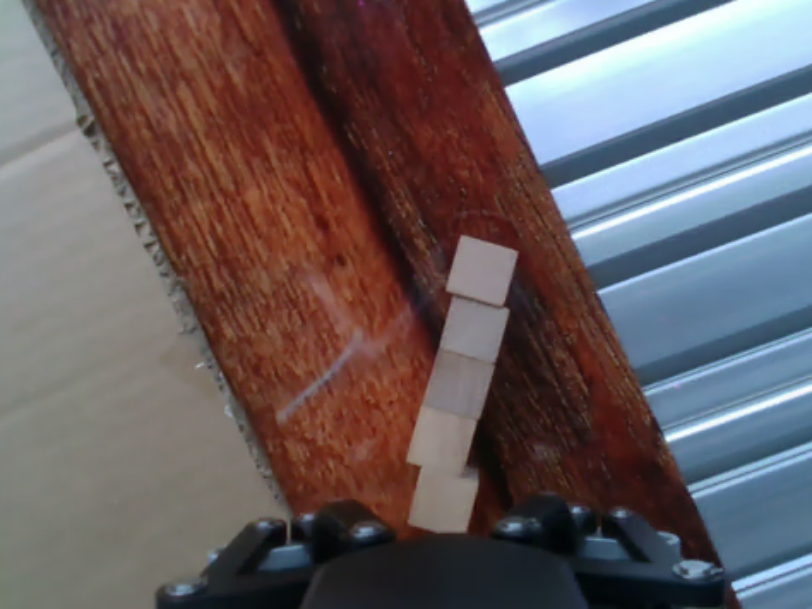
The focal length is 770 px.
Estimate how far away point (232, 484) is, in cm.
27.3
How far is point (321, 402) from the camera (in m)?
0.277
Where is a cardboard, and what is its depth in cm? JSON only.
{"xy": [83, 481], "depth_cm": 27.1}
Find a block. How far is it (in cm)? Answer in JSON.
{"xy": [482, 266], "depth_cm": 25.5}
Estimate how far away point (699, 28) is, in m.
0.273
